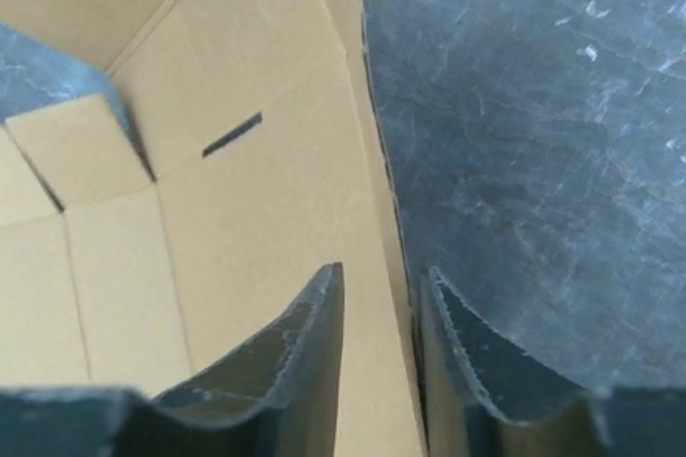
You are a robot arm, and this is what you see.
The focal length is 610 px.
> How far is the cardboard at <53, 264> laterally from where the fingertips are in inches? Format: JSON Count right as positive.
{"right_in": -7.3}
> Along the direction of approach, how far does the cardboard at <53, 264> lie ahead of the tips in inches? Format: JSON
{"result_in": 4.4}
